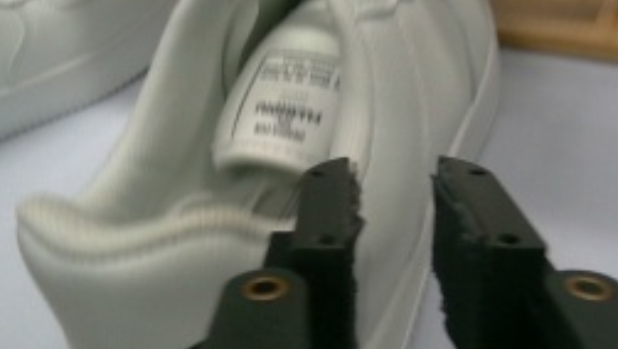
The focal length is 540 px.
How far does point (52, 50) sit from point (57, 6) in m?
0.024

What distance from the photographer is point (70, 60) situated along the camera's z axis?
12.30 inches

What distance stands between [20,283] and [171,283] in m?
0.166

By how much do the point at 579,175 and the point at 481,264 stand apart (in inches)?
6.54

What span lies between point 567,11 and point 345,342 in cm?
28.3

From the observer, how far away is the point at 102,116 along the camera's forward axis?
32.2 centimetres

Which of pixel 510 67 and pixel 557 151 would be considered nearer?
pixel 557 151

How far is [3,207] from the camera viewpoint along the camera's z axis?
0.281 m

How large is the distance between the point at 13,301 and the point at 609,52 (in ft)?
0.981

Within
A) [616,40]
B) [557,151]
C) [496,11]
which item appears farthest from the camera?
[496,11]

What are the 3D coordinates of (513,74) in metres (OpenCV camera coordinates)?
(0.106, -0.051, 0.268)

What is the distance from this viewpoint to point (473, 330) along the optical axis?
76 millimetres

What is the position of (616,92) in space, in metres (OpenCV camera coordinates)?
(0.147, -0.039, 0.244)

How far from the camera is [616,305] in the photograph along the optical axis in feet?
0.209

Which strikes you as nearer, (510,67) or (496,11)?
(510,67)

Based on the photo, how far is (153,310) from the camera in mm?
111

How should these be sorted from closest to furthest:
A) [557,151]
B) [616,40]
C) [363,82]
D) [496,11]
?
[363,82]
[557,151]
[616,40]
[496,11]

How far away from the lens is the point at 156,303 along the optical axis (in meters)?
0.110

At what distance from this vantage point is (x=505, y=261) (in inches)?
2.85

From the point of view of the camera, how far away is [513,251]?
0.072 m

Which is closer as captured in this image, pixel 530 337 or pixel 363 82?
pixel 530 337

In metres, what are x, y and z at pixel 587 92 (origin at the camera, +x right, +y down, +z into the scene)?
(0.134, -0.040, 0.248)

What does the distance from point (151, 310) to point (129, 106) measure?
234 mm
